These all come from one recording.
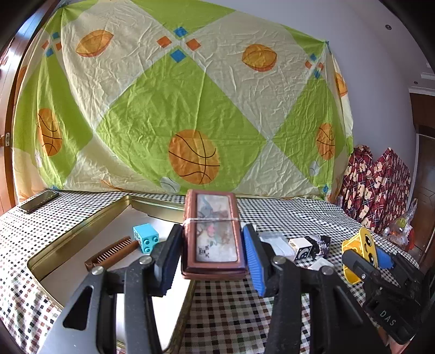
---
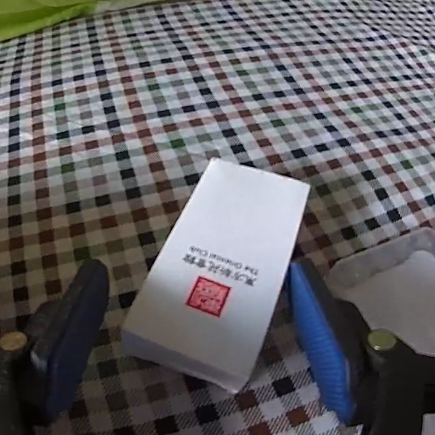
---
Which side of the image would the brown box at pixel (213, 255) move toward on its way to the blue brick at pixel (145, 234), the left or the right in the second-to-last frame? left
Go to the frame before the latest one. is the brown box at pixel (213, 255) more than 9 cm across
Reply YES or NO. NO.
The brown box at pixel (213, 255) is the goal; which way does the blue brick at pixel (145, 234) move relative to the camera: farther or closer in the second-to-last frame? closer
